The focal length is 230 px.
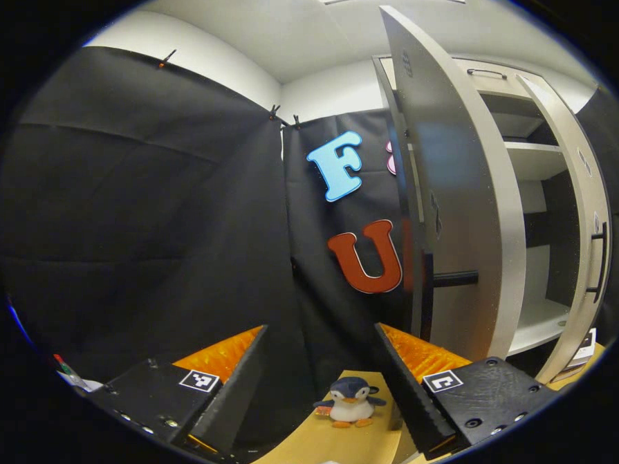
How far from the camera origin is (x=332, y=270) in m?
1.096

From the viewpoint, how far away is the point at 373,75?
132.1 centimetres

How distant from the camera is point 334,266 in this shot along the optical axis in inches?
43.16

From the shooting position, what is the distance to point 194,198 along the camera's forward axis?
26.97 inches

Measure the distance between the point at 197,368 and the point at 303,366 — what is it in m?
1.250

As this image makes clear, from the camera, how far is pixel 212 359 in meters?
0.092

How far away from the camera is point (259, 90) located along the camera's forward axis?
4.834ft

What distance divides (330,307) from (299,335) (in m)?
0.256

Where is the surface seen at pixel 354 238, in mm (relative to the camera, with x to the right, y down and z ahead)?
(213, 38, 1032)

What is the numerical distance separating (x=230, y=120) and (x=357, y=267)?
95.1 centimetres

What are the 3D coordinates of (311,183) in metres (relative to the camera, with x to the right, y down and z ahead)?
(0.009, -0.292, 1.146)

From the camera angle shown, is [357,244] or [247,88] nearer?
[357,244]

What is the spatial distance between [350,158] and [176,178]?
0.816 meters

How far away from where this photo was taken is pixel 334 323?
1.079m

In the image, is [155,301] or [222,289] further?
[222,289]

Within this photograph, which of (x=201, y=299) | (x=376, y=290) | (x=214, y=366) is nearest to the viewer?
(x=214, y=366)

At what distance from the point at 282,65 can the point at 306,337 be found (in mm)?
2427

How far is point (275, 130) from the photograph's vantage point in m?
1.078

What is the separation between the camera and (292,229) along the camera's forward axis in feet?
3.714

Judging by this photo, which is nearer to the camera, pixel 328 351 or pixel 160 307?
pixel 160 307

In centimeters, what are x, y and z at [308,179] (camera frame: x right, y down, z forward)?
(-1.0, -31.8, 114.8)

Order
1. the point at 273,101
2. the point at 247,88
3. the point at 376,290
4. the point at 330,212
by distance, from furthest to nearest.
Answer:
the point at 273,101
the point at 247,88
the point at 330,212
the point at 376,290

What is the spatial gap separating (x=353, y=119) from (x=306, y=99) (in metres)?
0.826
